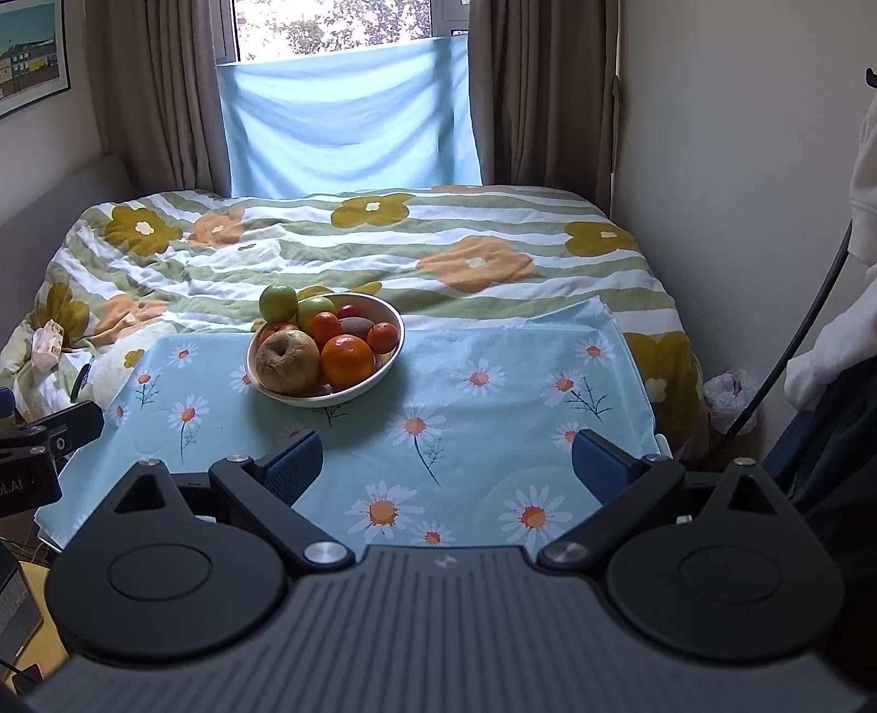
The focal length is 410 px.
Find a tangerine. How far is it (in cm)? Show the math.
Position in the image: (345, 360)
Edge pixels: (322, 370), (370, 348)
Size in pixels = sqrt((370 - 322)^2 + (370 - 348)^2) = 53 px
True size: about 6.0 cm
Distance from the camera = focal length * true size / size in pixels = 410 * 6.0 / 53 = 46.4 cm
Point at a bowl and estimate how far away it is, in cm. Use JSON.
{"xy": [372, 307], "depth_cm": 54.3}
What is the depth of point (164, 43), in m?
1.038
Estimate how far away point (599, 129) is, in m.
1.363
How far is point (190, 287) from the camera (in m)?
1.048
